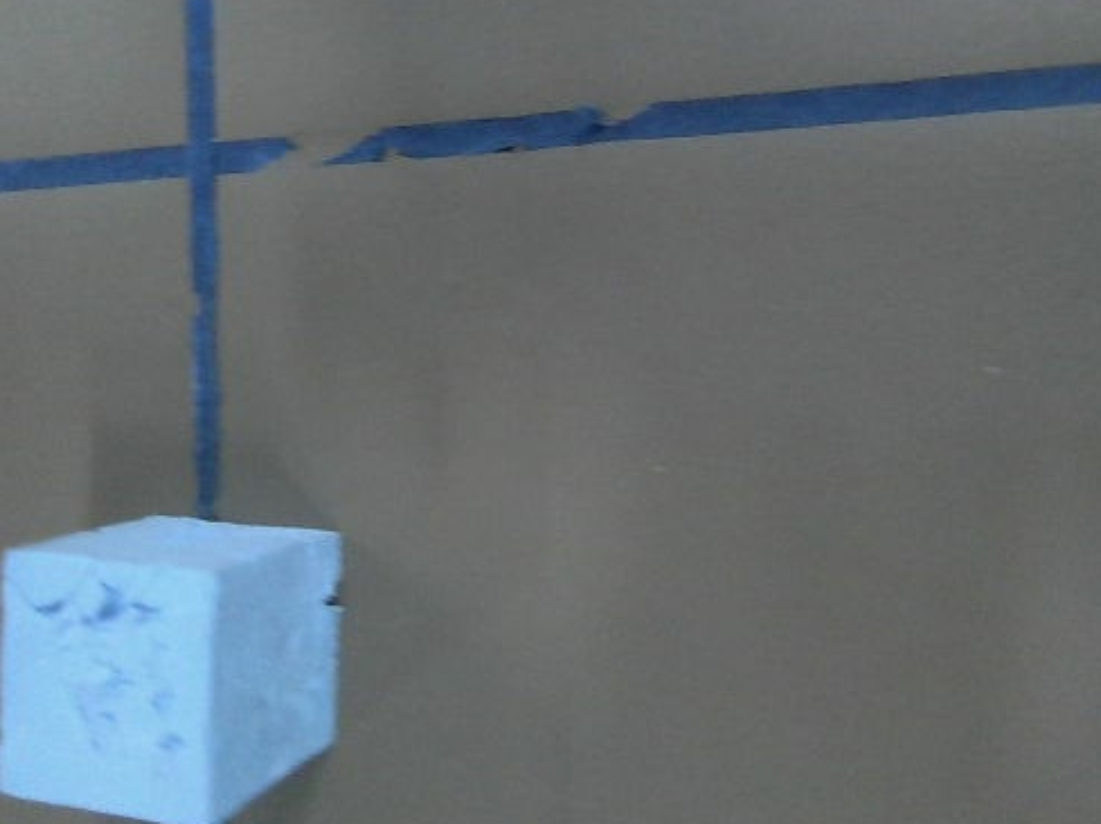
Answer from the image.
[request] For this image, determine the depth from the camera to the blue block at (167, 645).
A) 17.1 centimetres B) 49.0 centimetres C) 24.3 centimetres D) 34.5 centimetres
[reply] C) 24.3 centimetres
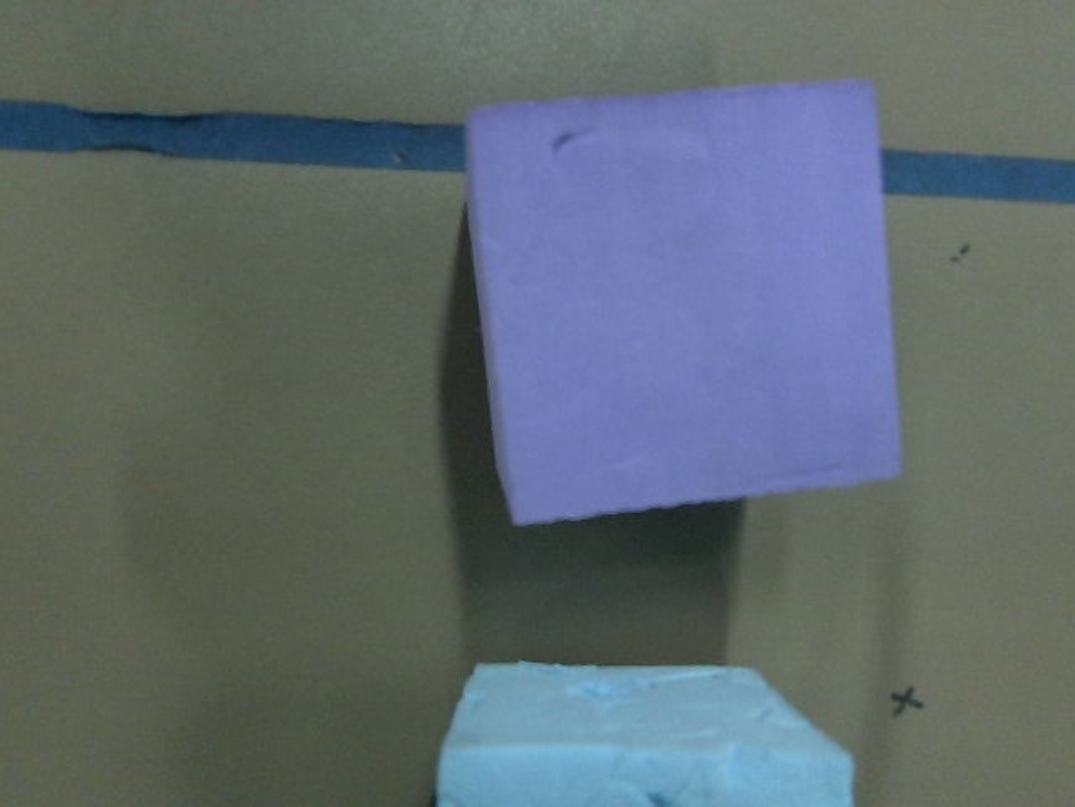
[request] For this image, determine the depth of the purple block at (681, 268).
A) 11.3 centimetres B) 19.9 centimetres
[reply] A) 11.3 centimetres
